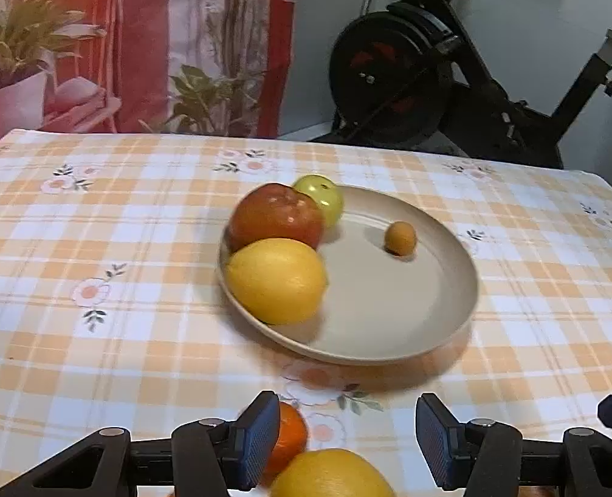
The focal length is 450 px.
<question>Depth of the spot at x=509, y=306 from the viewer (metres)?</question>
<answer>0.345 metres</answer>
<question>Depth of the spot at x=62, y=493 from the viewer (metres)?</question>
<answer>0.063 metres</answer>
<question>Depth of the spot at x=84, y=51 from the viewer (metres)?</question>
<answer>0.607 metres</answer>
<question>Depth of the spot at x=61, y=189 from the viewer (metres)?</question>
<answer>0.415 metres</answer>
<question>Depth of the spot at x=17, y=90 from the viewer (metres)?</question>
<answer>0.529 metres</answer>
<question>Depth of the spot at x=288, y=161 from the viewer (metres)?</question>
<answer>0.497 metres</answer>
